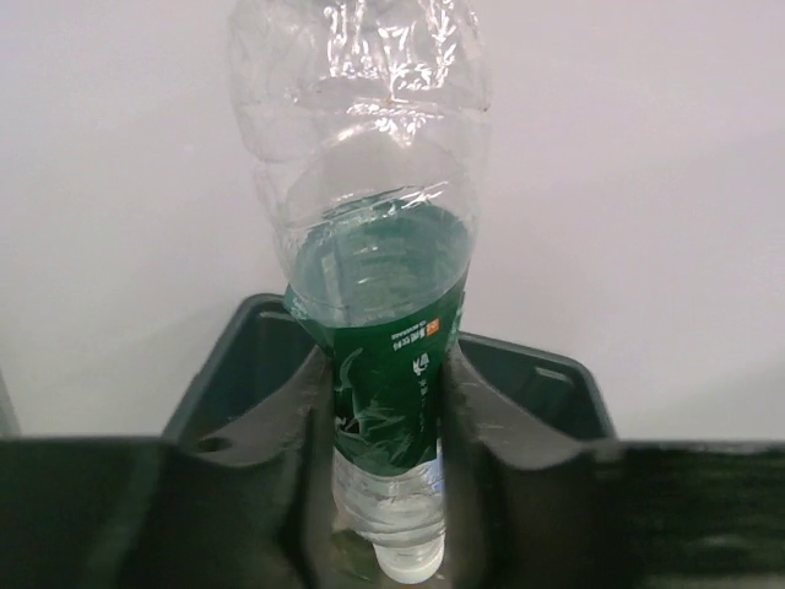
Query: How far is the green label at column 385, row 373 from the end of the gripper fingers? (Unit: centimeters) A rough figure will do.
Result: 2 centimeters.
